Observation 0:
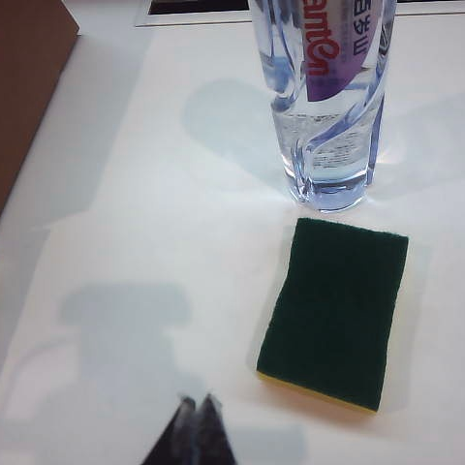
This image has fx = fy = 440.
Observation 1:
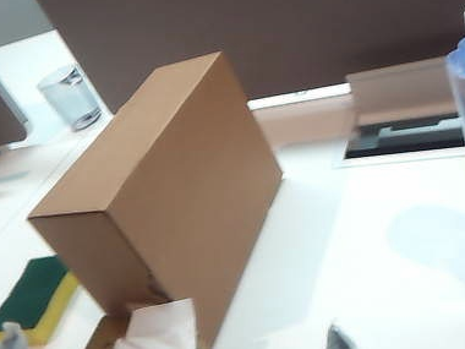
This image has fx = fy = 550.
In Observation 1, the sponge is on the left.
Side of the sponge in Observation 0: right.
